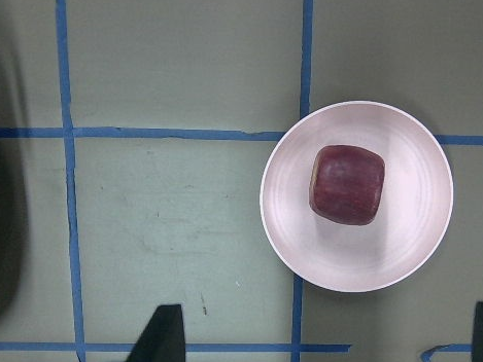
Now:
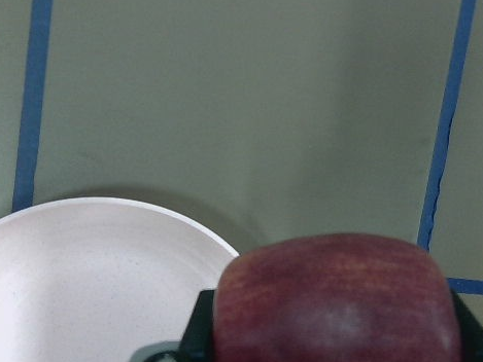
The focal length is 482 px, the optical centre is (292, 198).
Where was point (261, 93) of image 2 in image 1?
[426, 34]
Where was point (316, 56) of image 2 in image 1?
[457, 8]
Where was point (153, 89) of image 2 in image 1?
[367, 41]
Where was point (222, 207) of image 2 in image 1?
[408, 104]
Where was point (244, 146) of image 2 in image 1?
[418, 67]
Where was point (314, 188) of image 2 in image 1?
[460, 88]
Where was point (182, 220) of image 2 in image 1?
[393, 109]
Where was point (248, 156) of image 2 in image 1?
[421, 73]
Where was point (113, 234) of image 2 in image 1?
[353, 123]
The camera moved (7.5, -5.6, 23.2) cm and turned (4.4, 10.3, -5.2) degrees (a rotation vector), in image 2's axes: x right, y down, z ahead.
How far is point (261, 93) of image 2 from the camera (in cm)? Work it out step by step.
Same point in image 1: (426, 34)
Lens distortion: small
Without the rotation = (426, 34) rotated by (-4.4, -10.3, 5.2) degrees = (346, 87)
Shift in x = 346 − 261 = 85 px
Pixels from centre = 346 − 292 = 54 px
Depth = (focal length × move right − pixels from centre × move ahead) / shift = (482 × 7.5 − 54 × 23.2) / 85 = (3615 − 1252.8) / 85 = 2362.2 / 85 = 27.8 cm
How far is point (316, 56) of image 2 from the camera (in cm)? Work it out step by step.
Same point in image 1: (457, 8)
Lens distortion: small
Without the rotation = (457, 8) rotated by (-4.4, -10.3, 5.2) degrees = (376, 68)
Shift in x = 376 − 316 = 60 px
Pixels from centre = 376 − 292 = 84 px
Depth = (focal length × move right − pixels from centre × move ahead) / shift = (482 × 7.5 − 84 × 23.2) / 60 = (3615 − 1948.8) / 60 = 1666.2 / 60 = 27.8 cm
